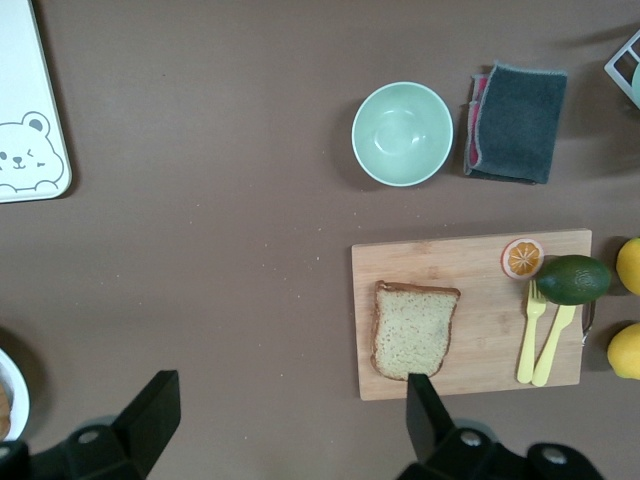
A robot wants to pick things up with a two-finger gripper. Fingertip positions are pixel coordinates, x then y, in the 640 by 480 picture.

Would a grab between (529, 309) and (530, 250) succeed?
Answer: No

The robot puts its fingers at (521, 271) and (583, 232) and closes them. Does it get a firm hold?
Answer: No

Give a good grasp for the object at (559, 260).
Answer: [[540, 298], [599, 258]]

